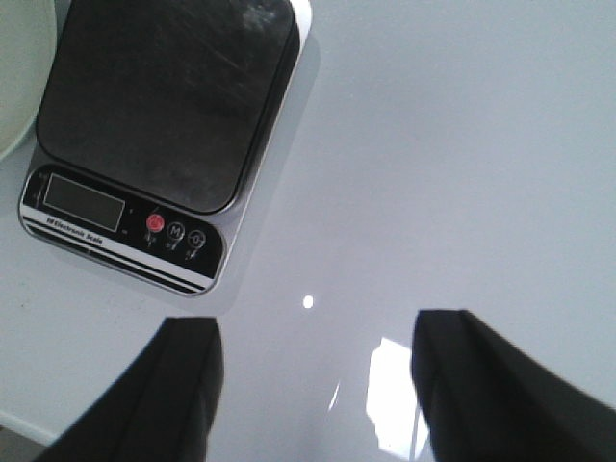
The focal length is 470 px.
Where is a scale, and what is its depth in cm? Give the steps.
Location: (166, 90)
Edge pixels: (49, 79), (263, 153)
Apparent size = √((263 − 49)² + (153 − 79)²) = 226 px
Physical size ≈ 14.2 cm
Depth = focal length × physical size / apparent size = 470 × 14.2 / 226 = 29.5 cm
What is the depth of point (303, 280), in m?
0.324
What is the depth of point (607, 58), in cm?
30.1
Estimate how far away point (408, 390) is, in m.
0.320
